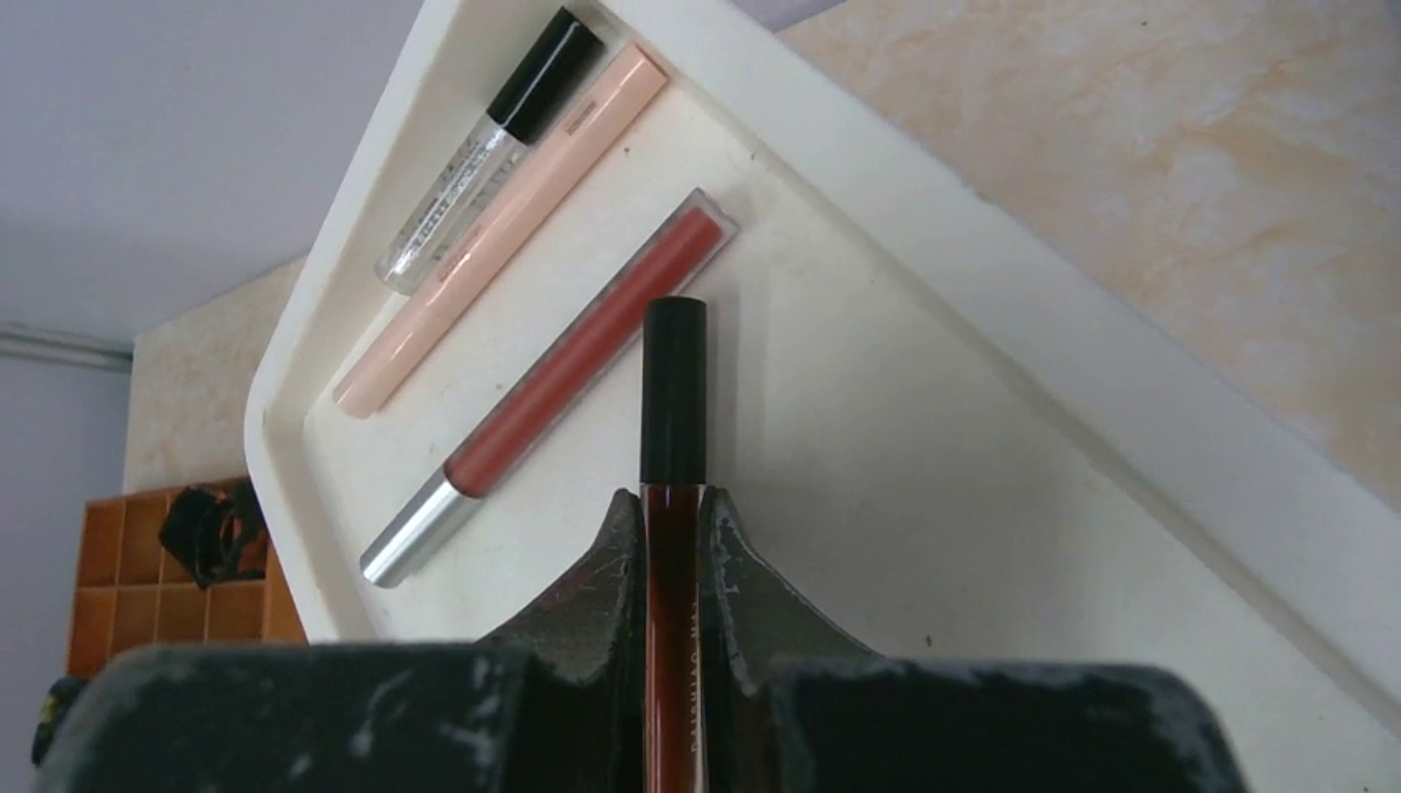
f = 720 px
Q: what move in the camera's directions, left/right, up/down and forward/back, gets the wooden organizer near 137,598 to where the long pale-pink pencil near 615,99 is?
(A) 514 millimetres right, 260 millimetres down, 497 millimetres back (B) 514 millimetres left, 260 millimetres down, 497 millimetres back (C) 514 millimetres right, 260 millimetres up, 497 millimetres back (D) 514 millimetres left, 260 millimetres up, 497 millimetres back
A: (C)
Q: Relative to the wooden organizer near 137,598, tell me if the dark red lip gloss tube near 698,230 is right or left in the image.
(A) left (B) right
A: (B)
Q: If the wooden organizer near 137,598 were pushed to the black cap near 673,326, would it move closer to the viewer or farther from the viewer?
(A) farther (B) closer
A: (B)
